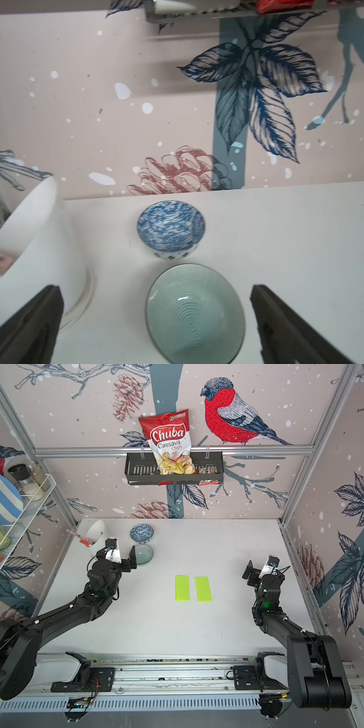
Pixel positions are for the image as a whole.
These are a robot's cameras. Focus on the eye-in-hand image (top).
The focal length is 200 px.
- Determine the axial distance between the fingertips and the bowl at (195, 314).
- approx. 9.7cm
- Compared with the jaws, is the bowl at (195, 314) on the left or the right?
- right
